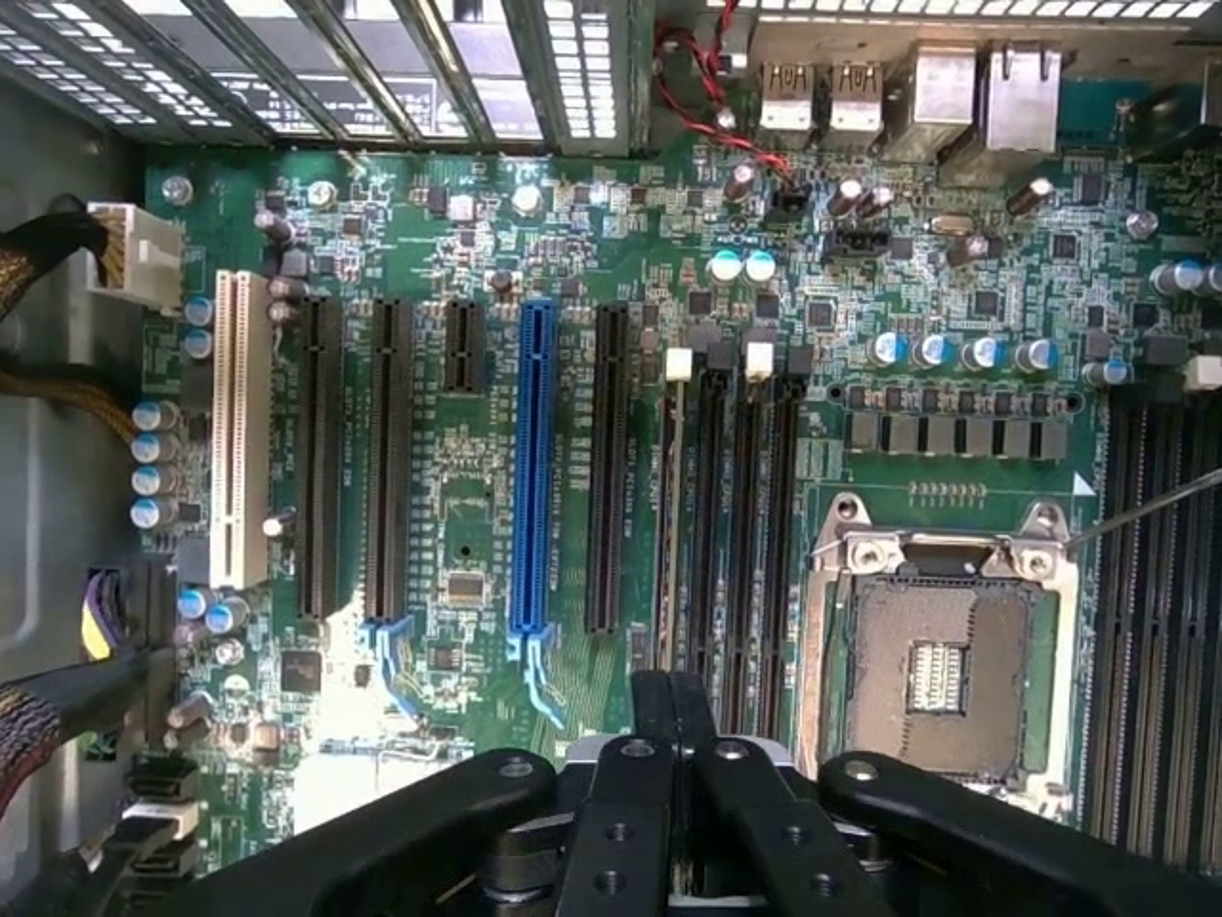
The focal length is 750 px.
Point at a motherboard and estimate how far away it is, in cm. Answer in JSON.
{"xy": [537, 430], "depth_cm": 20.7}
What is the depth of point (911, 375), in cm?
20.9
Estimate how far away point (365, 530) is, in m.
0.21
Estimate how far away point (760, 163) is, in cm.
20.7
